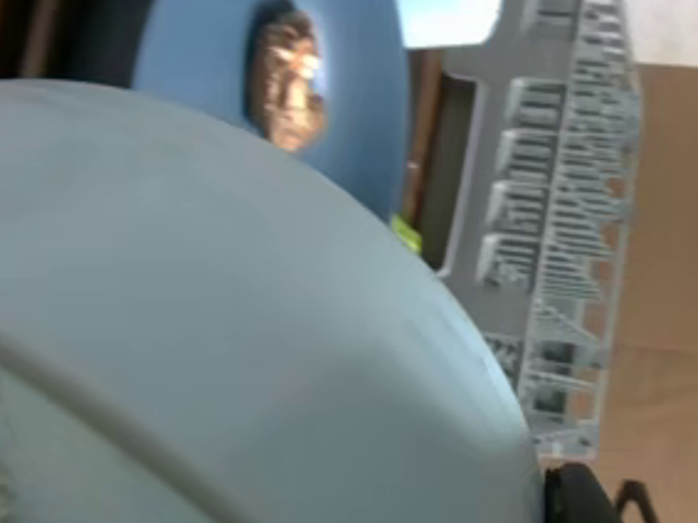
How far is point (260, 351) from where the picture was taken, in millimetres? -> Depth: 65 mm.
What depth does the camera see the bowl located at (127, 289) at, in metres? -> About 0.063 m from the camera.
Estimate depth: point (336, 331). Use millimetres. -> Somewhere near 72 mm.
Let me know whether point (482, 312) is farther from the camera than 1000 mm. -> No.
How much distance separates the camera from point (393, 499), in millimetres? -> Depth: 63 mm.
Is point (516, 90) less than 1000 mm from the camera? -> Yes.
